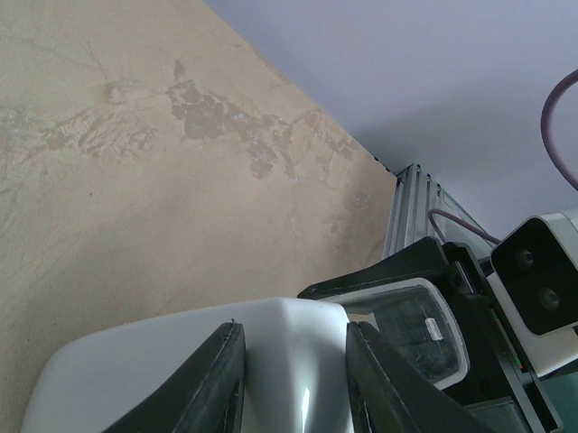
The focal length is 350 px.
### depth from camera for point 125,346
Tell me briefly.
Close to 14.0 cm.

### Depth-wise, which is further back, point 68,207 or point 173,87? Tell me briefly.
Point 173,87 lies farther out.

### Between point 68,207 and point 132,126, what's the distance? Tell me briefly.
About 10.7 cm apart.

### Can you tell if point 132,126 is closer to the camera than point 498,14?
yes

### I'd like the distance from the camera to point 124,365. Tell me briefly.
Roughly 13.6 cm.

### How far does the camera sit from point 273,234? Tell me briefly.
It's roughly 37.8 cm from the lens.

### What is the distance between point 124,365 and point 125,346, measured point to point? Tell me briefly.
Just about 0.7 cm.

